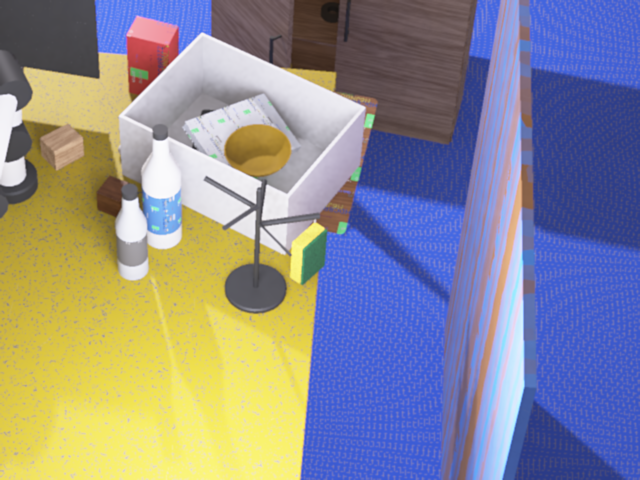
What is the distance between the camera and the bowl near (257,150)?
12 feet.
If I'm looking through this camera, how far away is the sponge near (308,253)?
11 feet.
Let me know the depth of the block near (62,146).
12 feet.
Tell me the distance from the viewpoint to the bottle near (131,236).
11 feet.
Between the point at (549,38) and the point at (63,146), which is nearer the lens?
The point at (63,146).
The point at (281,89) — depth?
12 feet.
What is the depth value of the point at (367,155)?
16 feet.
From this vantage point, how far off is the point at (340,149)?
11 feet.
